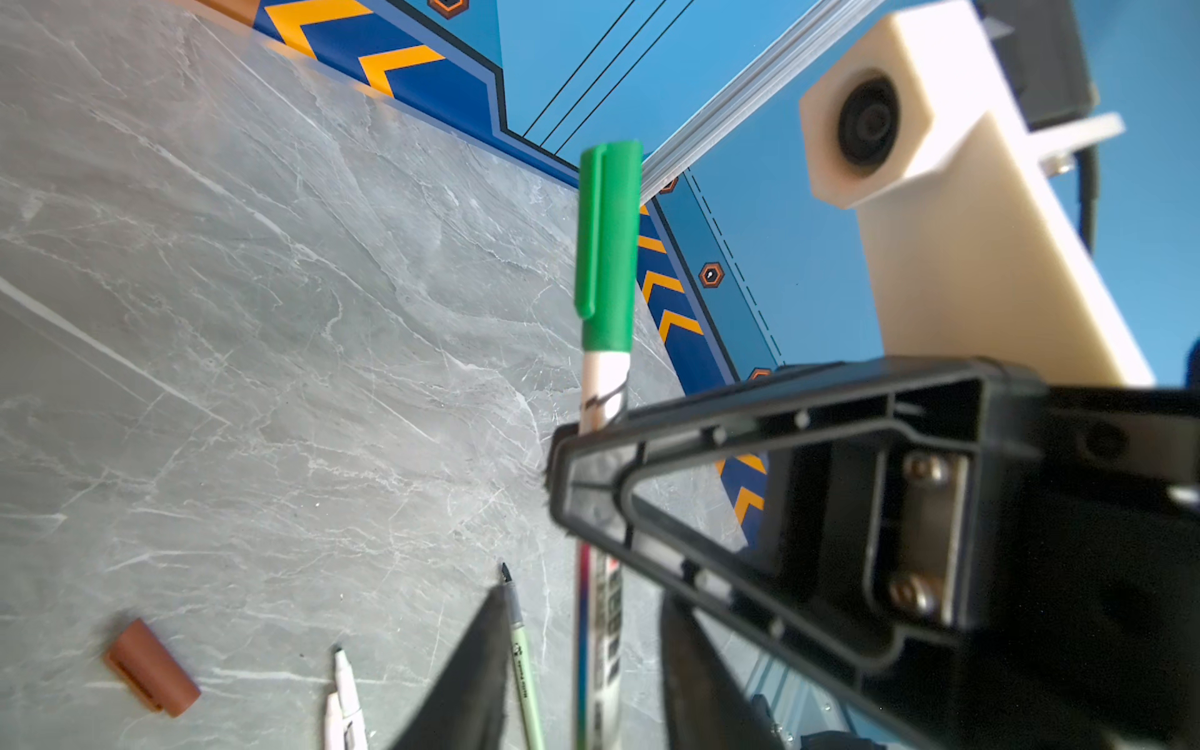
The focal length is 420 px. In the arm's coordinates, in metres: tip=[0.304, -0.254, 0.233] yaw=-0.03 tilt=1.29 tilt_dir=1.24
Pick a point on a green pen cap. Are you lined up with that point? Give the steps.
Green pen cap: at (610, 165)
Spot straight below the gripper: (581, 610)
Gap right in the picture ≈ -0.043 m (measured in the arm's xy plane; from this camera angle, the point appears right of the landing spot)
Gap up in the picture ≈ 0.062 m
Picture right, in the arm's axes = (cos(yaw), sin(yaw)) = (cos(-0.03), sin(-0.03)) = (1.000, -0.030)
Picture up, in the arm's axes = (-sin(yaw), cos(yaw)) = (0.030, 1.000)
Move = gap right * picture right + gap up * picture up = -0.043 * (1.000, -0.030) + 0.062 * (0.030, 1.000) = (-0.041, 0.063) m
Target = tip + move = (0.304, -0.254) + (-0.041, 0.063) = (0.263, -0.191) m
Distance to move = sqrt((-0.041)^2 + 0.063^2) = 0.075 m
Lined up (within 0.02 m)? 0.075 >= 0.02, so no
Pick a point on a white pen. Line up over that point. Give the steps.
White pen: at (344, 675)
Spot straight below the gripper: (581, 610)
Gap right in the picture ≈ 0.034 m (measured in the arm's xy plane; from this camera angle, the point appears left of the landing spot)
Gap up in the picture ≈ 0.005 m (measured in the arm's xy plane; from this camera angle, the point appears below the landing spot)
Picture right, in the arm's axes = (cos(yaw), sin(yaw)) = (cos(-0.03), sin(-0.03)) = (1.000, -0.030)
Picture up, in the arm's axes = (-sin(yaw), cos(yaw)) = (0.030, 1.000)
Move = gap right * picture right + gap up * picture up = 0.034 * (1.000, -0.030) + 0.005 * (0.030, 1.000) = (0.034, 0.004) m
Target = tip + move = (0.304, -0.254) + (0.034, 0.004) = (0.338, -0.250) m
Distance to move = sqrt(0.034^2 + 0.004^2) = 0.034 m
Already lined up (within 0.02 m)? 0.034 >= 0.02, so no
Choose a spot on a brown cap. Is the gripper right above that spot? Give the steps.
Brown cap: at (139, 660)
Spot straight below the gripper: (581, 610)
Gap right in the picture ≈ -0.052 m
Gap up in the picture ≈ 0.004 m
Picture right, in the arm's axes = (cos(yaw), sin(yaw)) = (cos(-0.03), sin(-0.03)) = (1.000, -0.030)
Picture up, in the arm's axes = (-sin(yaw), cos(yaw)) = (0.030, 1.000)
Move = gap right * picture right + gap up * picture up = -0.052 * (1.000, -0.030) + 0.004 * (0.030, 1.000) = (-0.052, 0.006) m
Target = tip + move = (0.304, -0.254) + (-0.052, 0.006) = (0.252, -0.248) m
Distance to move = sqrt((-0.052)^2 + 0.006^2) = 0.052 m
Lined up (within 0.02 m)? 0.052 >= 0.02, so no
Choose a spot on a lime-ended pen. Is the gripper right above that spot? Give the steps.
Lime-ended pen: at (527, 694)
Spot straight below the gripper: (581, 610)
Gap right in the picture ≈ 0.163 m (measured in the arm's xy plane; from this camera angle, the point appears left of the landing spot)
Gap up in the picture ≈ 0.003 m
Picture right, in the arm's axes = (cos(yaw), sin(yaw)) = (cos(-0.03), sin(-0.03)) = (1.000, -0.030)
Picture up, in the arm's axes = (-sin(yaw), cos(yaw)) = (0.030, 1.000)
Move = gap right * picture right + gap up * picture up = 0.163 * (1.000, -0.030) + 0.003 * (0.030, 1.000) = (0.163, -0.002) m
Target = tip + move = (0.304, -0.254) + (0.163, -0.002) = (0.467, -0.256) m
Distance to move = sqrt(0.163^2 + (-0.002)^2) = 0.163 m
Lined up (within 0.02 m)? 0.163 >= 0.02, so no
